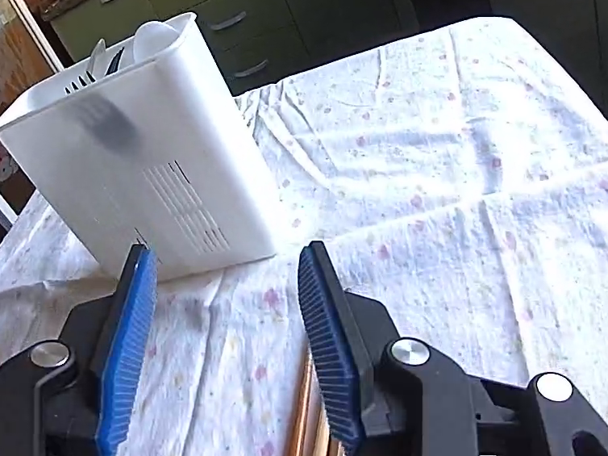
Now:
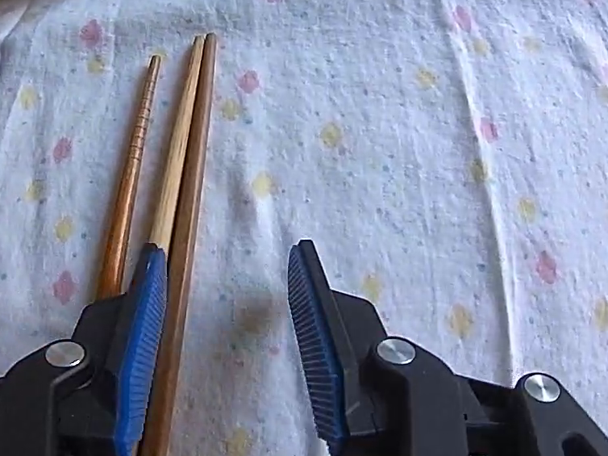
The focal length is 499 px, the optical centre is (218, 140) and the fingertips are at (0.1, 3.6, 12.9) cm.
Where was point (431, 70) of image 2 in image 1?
[489, 283]
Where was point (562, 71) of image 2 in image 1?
[583, 254]
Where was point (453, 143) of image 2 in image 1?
[503, 328]
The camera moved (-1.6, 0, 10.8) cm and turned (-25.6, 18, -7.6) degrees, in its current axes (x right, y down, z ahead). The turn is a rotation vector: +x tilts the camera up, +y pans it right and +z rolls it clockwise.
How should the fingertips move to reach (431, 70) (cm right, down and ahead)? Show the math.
Match in image 1: (489, 283)
Lens distortion: too large to triangulate
Estimated depth ≈ 16.3 cm
Right of the camera ≈ 7.5 cm
Down from the camera ≈ -2.5 cm
Offset = (right, down, depth) - fingertips = (7.5, -2.5, 16.3) - (0.1, 3.6, 12.9) = (7.4, -6.1, 3.4) cm
If I closed now, would that point be between the fingertips? no
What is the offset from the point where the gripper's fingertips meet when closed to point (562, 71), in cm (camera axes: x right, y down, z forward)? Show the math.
Match in image 1: (583, 254)
Lens distortion: too large to triangulate
Estimated depth ≈ 15.5 cm
Right of the camera ≈ 13.1 cm
Down from the camera ≈ -2.6 cm
Offset = (right, down, depth) - fingertips = (13.1, -2.6, 15.5) - (0.1, 3.6, 12.9) = (13.0, -6.2, 2.6) cm
If I closed now, would that point be between the fingertips? no
